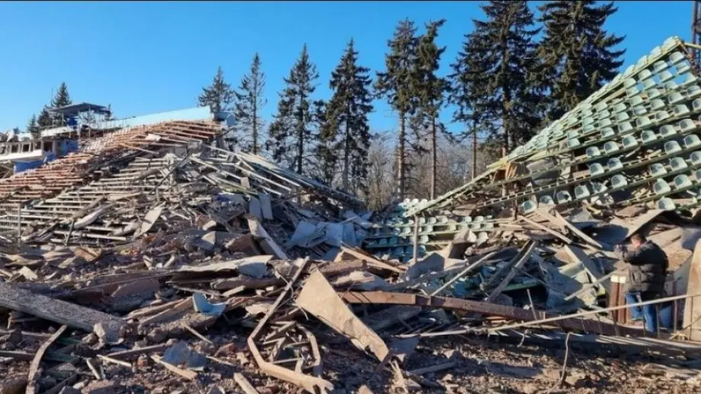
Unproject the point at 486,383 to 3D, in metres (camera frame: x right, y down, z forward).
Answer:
(1.24, 1.71, 4.70)

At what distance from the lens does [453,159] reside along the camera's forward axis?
137ft

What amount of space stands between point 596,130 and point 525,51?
55.7 ft

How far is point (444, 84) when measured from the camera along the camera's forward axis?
28.0 m

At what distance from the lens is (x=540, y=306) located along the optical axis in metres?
7.86

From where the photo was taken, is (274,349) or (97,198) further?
(97,198)

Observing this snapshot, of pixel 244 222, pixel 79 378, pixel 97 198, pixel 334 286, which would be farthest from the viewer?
pixel 97 198

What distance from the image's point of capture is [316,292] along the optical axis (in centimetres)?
563

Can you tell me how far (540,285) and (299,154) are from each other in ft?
86.5

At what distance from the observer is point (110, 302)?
6246 millimetres

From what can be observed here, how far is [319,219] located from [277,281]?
7.61 meters

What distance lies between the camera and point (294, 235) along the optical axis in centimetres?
1235

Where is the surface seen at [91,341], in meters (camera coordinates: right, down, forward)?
(-2.52, 1.40, 4.99)

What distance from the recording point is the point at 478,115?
1077 inches

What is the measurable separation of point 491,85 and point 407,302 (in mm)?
22174

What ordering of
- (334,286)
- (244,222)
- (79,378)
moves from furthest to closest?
(244,222), (334,286), (79,378)

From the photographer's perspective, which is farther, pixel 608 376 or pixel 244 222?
pixel 244 222

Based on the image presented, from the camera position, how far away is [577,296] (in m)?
7.88

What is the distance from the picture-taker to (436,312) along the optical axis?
6254mm

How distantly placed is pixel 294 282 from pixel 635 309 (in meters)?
4.42

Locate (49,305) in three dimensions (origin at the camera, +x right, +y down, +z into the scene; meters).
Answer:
(-3.30, 1.18, 5.63)

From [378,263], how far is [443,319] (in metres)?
2.06

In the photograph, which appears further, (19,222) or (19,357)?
(19,222)
